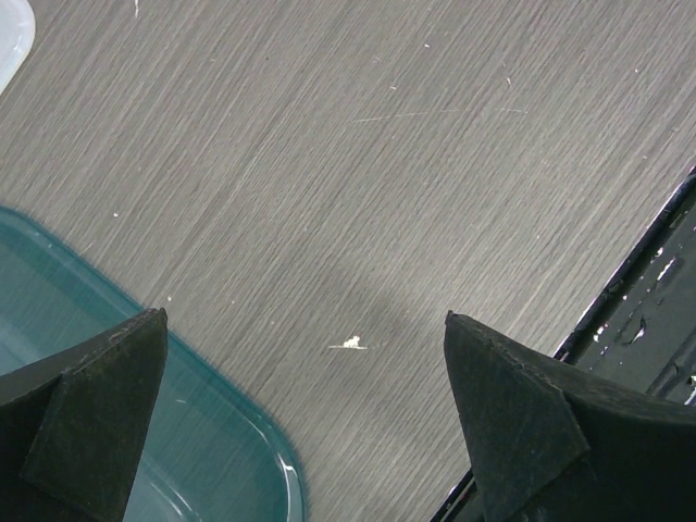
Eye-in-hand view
Input: So how far is the spot at pixel (562, 359) from the spot at pixel (510, 218)?
A: 89 mm
B: 26 mm
C: 48 mm
D: 164 mm
Output: A
Input: Guess how far the spot at pixel (562, 359) is from the lens.
A: 60 mm
B: 100 mm
C: 169 mm
D: 284 mm
Output: D
Input: Is the spot at pixel (168, 107) less than 800 mm away from where the picture was taken?
A: Yes
B: No
Output: A
Input: Kindly provide the distance between the spot at pixel (73, 206) and the spot at pixel (452, 287).
A: 270 mm
B: 1030 mm
C: 527 mm
Output: A
Input: Looking at this photo, what's the depth of the spot at pixel (74, 99)?
A: 1530 mm
B: 154 mm
C: 331 mm
D: 712 mm
Output: C
Input: Estimate, in the real 3D scene, the distance from the spot at pixel (168, 107) to the spot at pixel (246, 172).
A: 55 mm
B: 77 mm
Output: B
Input: From this vantage point, how far off is the spot at pixel (510, 218)?
A: 293 mm
B: 31 mm
C: 65 mm
D: 138 mm
Output: A
